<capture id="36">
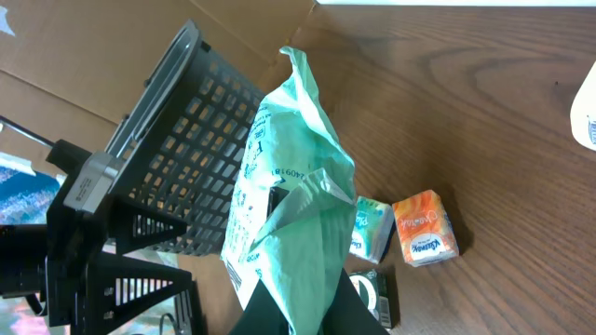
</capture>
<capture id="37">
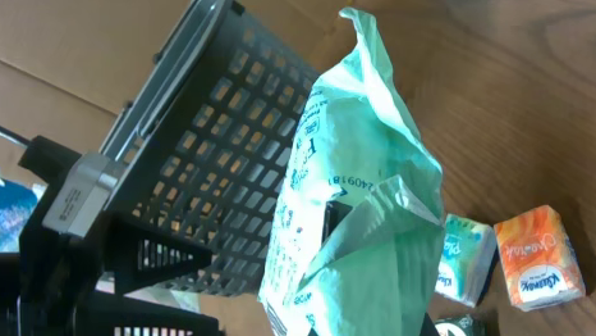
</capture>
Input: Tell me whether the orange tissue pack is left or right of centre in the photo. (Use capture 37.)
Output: right
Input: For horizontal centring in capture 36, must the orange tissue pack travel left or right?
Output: left
